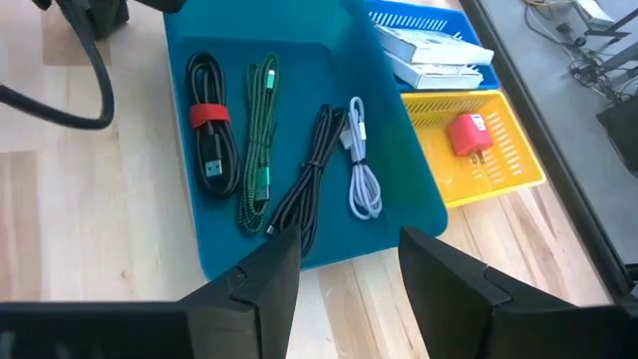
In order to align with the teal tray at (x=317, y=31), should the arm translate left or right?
Left.
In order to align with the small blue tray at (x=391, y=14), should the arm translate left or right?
Right.
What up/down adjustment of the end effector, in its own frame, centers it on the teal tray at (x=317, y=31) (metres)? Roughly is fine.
Up by 0.09 m.
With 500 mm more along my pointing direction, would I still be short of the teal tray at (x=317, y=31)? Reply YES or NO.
NO.
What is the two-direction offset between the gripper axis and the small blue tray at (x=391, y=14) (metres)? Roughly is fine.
Right by 0.07 m, up by 0.10 m.
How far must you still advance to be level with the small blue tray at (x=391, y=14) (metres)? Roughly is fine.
About 0.32 m.
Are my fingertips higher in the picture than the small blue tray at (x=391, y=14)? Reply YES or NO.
NO.
